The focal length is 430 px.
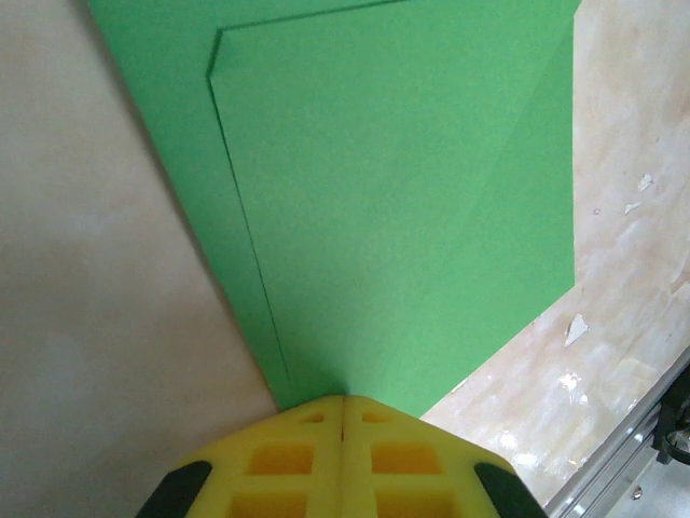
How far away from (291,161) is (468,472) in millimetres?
54

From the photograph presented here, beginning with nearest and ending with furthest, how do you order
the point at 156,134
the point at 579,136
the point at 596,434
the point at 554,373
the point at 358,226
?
the point at 156,134
the point at 358,226
the point at 579,136
the point at 554,373
the point at 596,434

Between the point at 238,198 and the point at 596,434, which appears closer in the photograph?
the point at 238,198

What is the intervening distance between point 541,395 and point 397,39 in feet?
0.451

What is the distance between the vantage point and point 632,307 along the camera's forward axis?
7.13 inches

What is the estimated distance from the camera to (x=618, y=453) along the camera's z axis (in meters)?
0.245

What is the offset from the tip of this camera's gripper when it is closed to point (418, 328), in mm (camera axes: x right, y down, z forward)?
(18, -19, 5)

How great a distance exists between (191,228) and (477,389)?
99 millimetres

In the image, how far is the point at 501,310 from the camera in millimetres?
118

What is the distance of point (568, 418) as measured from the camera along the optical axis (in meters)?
0.180

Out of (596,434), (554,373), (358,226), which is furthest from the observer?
(596,434)

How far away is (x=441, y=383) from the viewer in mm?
112

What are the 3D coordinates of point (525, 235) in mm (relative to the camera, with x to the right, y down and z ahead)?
(51, -7, 114)

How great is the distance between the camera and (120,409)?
6.5 centimetres

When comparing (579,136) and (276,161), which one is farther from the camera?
(579,136)

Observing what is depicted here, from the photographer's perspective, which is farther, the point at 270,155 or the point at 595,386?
the point at 595,386

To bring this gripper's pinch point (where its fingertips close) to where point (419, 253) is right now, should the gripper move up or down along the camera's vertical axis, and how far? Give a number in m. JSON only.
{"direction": "up", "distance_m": 0.036}

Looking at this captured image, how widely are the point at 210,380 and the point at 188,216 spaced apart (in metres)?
0.029

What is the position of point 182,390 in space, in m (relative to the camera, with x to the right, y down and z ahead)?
(-0.026, 0.021, 0.070)

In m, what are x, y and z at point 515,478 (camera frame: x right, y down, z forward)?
(0.026, 0.031, 0.061)

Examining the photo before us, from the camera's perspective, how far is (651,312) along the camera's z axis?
0.649 ft

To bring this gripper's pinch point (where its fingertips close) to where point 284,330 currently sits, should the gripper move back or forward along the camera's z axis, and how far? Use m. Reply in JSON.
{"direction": "back", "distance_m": 0.017}

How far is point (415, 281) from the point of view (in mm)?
93

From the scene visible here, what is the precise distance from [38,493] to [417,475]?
0.184 ft

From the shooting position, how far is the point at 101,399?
2.48 inches

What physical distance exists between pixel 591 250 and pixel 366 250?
9.9 cm

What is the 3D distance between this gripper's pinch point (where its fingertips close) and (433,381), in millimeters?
29
